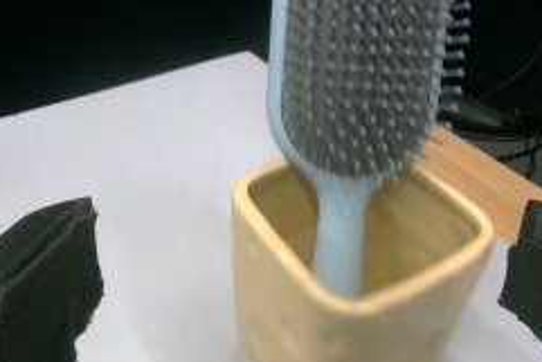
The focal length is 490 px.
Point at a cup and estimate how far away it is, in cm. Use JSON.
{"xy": [356, 322], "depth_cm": 15.9}
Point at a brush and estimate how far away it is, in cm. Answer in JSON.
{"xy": [367, 52], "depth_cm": 18.9}
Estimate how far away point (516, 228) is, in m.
0.35
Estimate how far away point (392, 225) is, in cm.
23.8
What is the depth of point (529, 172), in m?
1.40
